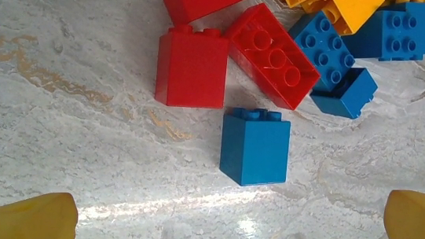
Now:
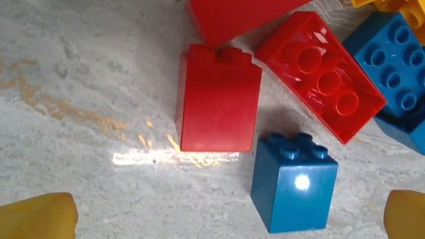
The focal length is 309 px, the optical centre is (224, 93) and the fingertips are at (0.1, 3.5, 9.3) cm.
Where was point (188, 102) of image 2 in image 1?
[173, 66]
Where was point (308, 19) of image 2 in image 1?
[259, 7]
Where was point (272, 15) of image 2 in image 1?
[234, 1]
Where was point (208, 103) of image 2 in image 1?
[188, 67]
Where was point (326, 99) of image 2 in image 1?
[276, 72]
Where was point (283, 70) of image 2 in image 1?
[243, 48]
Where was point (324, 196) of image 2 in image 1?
[283, 150]
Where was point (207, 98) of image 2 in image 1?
[188, 63]
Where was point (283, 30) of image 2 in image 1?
[240, 19]
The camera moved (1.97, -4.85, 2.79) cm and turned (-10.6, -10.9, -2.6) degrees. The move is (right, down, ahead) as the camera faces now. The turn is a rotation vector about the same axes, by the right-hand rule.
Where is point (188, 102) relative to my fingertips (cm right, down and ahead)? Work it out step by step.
Same point in image 1: (173, 66)
Lens distortion: small
With the camera's turn undone = (173, 66) rotated by (10.6, 10.9, 2.6) degrees = (234, 6)
Disparity in y = 6 - 102 = -96 px
Pixels from centre = 6 - 93 = -87 px
Depth = (focal length · move down - pixels from centre · move ahead) / disparity = (309 · (-4.85) - (-87) · 2.79) / (-96) = (-1498.65 - (-242.73)) / (-96) = -1255.92 / (-96) = 13.1 cm
Right of the camera = (x - centre x) · depth / focal length = (188 - 224) · 13.1 / 309 = -1.5 cm
Down from the camera = (y - centre y) · depth / focal length = (102 - 93) · 13.1 / 309 = 0.4 cm
From the fingertips = (right, down, depth) - fingertips = (-1.5, 0.4, 13.1) - (0.1, 3.5, 9.3) = (-1.6, -3.1, 3.8) cm
Would the fingertips close on that exact spot? no
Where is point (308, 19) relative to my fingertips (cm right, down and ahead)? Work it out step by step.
Same point in image 1: (259, 7)
Lens distortion: small
With the camera's turn undone = (259, 7) rotated by (10.6, 10.9, 2.6) degrees = (332, -61)
Disparity in y = -61 - 19 = -80 px
Pixels from centre = -61 - 93 = -154 px
Depth = (focal length · move down - pixels from centre · move ahead) / disparity = (309 · (-4.85) - (-154) · 2.79) / (-80) = (-1498.65 - (-429.66)) / (-80) = -1068.99 / (-80) = 13.4 cm
Right of the camera = (x - centre x) · depth / focal length = (308 - 224) · 13.4 / 309 = 3.6 cm
Down from the camera = (y - centre y) · depth / focal length = (19 - 93) · 13.4 / 309 = -3.2 cm
From the fingertips = (right, down, depth) - fingertips = (3.6, -3.2, 13.4) - (0.1, 3.5, 9.3) = (3.5, -6.7, 4.1) cm
Would the fingertips close on that exact spot? no
